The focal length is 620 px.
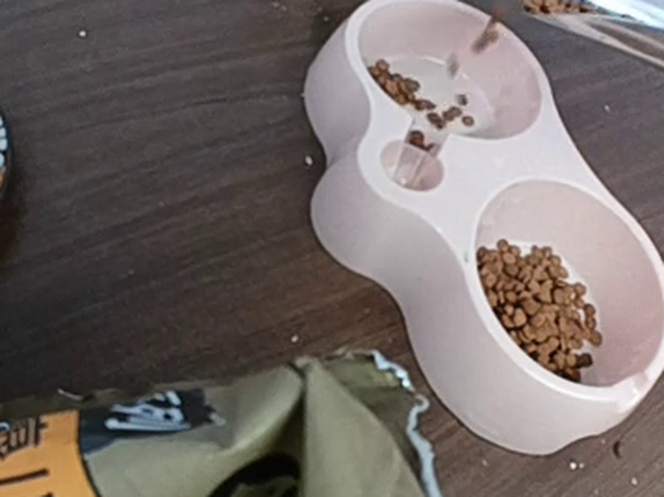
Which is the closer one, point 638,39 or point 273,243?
point 638,39

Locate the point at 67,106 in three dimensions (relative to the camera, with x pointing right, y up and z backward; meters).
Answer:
(-0.159, 0.087, -0.349)

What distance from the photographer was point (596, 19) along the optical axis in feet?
0.904

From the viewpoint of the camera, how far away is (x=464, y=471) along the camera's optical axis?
0.965 ft

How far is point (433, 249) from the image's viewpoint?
302 mm

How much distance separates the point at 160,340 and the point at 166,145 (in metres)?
0.120

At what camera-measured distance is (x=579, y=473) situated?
30.7 centimetres

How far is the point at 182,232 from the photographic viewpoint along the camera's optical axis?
0.325 m

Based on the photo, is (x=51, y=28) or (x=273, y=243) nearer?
(x=273, y=243)

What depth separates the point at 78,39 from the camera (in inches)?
14.89

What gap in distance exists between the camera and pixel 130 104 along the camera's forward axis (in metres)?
0.360

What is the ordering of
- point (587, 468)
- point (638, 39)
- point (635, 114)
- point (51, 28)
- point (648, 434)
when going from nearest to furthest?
point (638, 39), point (587, 468), point (648, 434), point (51, 28), point (635, 114)

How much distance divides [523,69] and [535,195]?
0.102 meters

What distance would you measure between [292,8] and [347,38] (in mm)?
103

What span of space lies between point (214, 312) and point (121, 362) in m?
0.053

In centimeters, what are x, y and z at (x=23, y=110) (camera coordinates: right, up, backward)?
(-18.6, 8.6, -34.1)

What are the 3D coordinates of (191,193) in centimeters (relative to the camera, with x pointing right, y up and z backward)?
(-7.7, 3.1, -33.8)

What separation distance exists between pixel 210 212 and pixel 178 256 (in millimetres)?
33

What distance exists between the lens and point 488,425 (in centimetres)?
29.8

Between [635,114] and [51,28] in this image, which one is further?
[635,114]

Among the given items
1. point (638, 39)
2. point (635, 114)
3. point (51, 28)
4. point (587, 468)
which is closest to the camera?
point (638, 39)

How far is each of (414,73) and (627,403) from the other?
25.3 centimetres

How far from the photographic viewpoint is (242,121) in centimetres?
37.1
